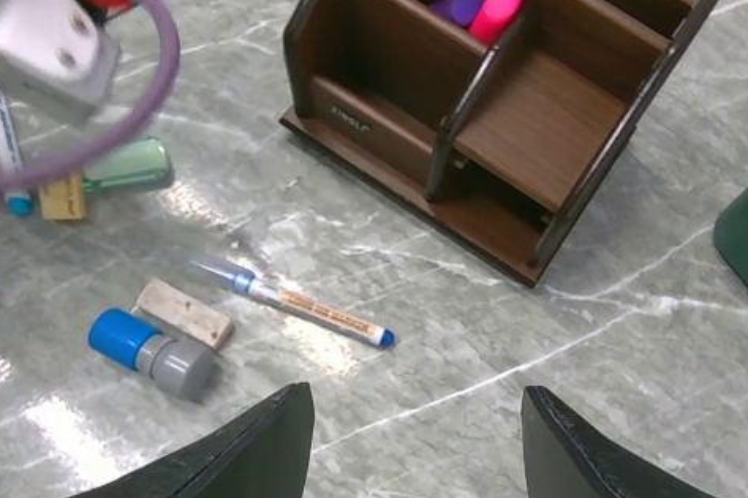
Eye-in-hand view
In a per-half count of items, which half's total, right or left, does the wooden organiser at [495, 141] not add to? Left.
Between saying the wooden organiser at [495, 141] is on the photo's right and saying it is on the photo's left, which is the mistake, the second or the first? The second.
